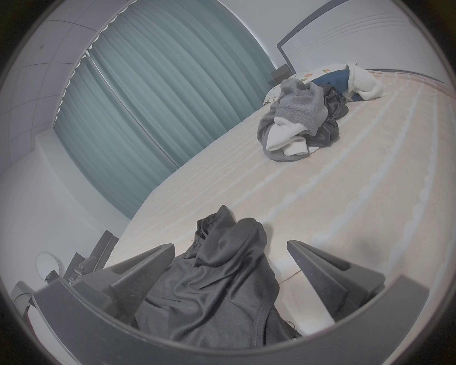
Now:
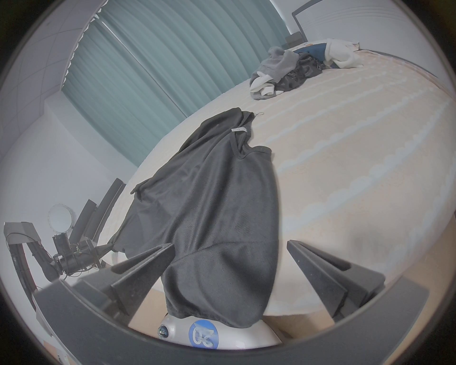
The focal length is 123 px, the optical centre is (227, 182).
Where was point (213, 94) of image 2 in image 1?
[205, 141]
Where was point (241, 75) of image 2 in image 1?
[231, 119]
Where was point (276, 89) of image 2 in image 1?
[309, 145]
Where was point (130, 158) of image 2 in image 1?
[120, 208]
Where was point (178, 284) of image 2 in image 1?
out of view
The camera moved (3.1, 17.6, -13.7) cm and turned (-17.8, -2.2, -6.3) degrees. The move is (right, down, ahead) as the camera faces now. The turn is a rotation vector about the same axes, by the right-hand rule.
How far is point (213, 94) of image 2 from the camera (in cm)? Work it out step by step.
Match in image 1: (205, 141)
Lens distortion: too large to triangulate
Estimated depth: about 136.3 cm
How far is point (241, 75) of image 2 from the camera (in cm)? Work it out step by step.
Match in image 1: (231, 119)
Lens distortion: too large to triangulate
Estimated depth: about 117.5 cm
